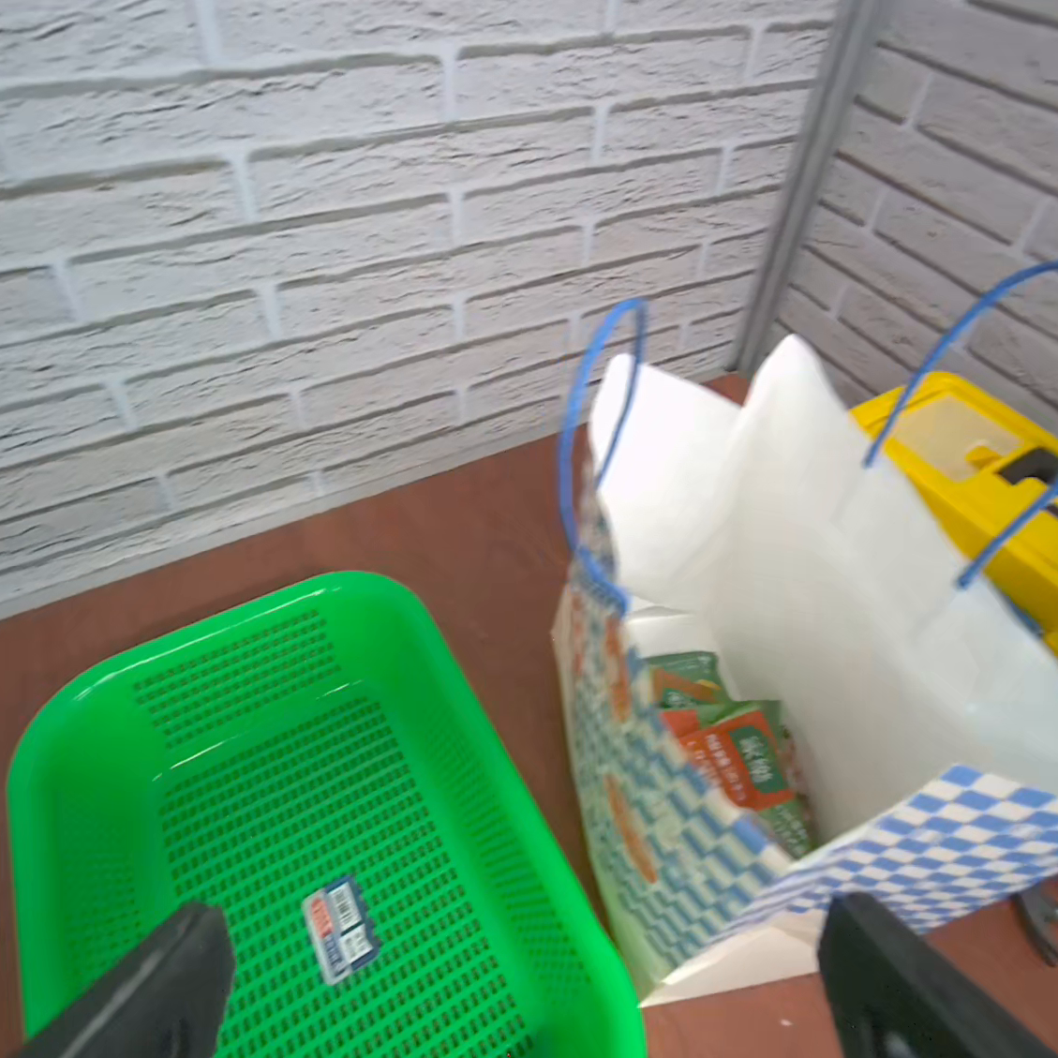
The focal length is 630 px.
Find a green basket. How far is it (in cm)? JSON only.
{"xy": [278, 752], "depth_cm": 47.6}
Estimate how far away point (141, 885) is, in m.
0.415
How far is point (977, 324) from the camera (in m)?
0.603
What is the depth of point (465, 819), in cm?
42.9
